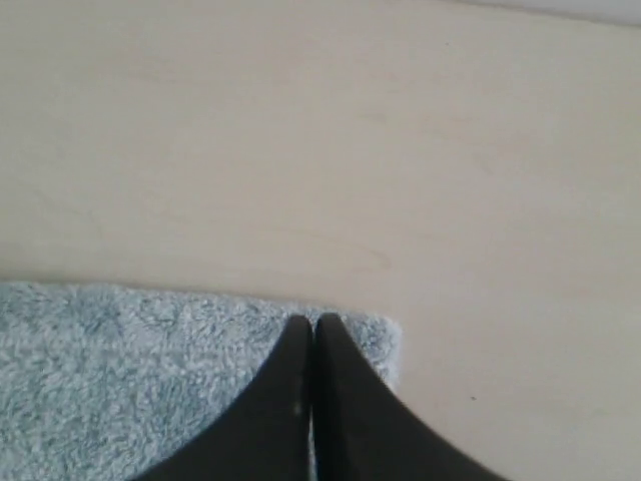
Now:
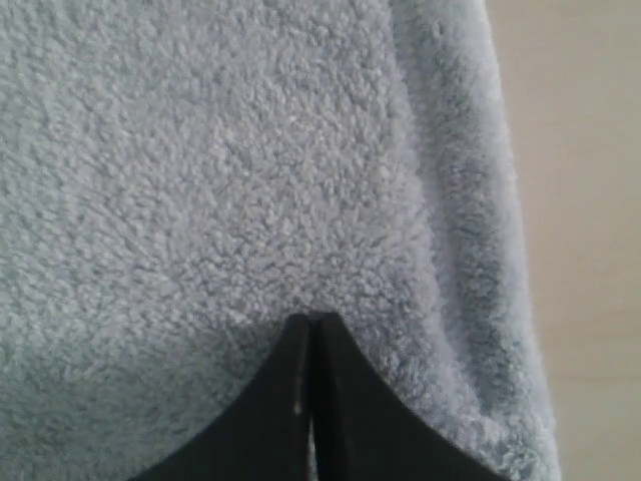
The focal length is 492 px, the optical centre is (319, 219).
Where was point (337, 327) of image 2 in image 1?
on the gripper
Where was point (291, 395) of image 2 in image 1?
on the gripper
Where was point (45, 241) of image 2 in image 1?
out of view
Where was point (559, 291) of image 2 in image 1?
out of view
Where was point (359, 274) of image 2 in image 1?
out of view
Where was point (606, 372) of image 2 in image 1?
out of view
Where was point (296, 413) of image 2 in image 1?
on the gripper
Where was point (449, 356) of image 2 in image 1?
out of view
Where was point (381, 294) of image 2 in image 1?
out of view
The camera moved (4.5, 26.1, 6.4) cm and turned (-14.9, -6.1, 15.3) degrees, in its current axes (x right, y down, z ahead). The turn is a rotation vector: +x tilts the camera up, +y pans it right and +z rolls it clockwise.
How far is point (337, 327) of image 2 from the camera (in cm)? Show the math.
Same point in image 1: it moves with the camera, so can't triangulate
Depth by eye: about 10.8 cm
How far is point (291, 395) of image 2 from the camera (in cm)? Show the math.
Same point in image 1: it moves with the camera, so can't triangulate
Depth by eye: about 8.1 cm
